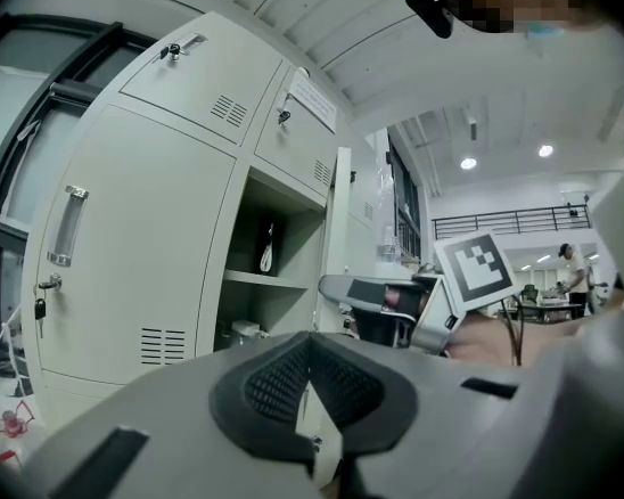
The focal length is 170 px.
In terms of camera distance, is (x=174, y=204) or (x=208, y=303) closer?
(x=174, y=204)

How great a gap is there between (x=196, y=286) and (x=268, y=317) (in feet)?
1.33

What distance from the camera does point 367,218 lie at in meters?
0.66

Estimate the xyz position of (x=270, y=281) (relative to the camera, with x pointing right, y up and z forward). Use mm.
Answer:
(-99, -78, 401)

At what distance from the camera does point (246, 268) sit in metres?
0.67

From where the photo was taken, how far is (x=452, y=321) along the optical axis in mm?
105

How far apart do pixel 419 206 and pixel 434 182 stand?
1.14 meters

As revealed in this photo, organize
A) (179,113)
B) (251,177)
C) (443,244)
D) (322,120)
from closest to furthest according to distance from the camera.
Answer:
(443,244) → (179,113) → (251,177) → (322,120)

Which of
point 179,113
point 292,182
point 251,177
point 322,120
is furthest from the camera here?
point 322,120

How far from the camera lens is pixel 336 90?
1.26 metres

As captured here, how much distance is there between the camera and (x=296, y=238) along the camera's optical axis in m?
0.57

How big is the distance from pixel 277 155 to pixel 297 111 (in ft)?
0.64

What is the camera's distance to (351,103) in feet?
4.63

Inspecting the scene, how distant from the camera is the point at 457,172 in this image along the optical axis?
436.6cm

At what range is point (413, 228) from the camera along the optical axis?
4.17 metres

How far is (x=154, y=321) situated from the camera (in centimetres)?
18.8

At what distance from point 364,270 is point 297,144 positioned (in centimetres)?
47.5

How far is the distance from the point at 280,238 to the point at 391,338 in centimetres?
52.5

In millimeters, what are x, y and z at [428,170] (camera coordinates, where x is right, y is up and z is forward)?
(3701, 2489, 4582)

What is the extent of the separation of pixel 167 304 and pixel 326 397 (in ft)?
0.83

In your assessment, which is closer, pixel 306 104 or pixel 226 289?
pixel 306 104

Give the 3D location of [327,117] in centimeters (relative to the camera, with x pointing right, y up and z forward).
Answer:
(5.6, 46.0, 51.4)
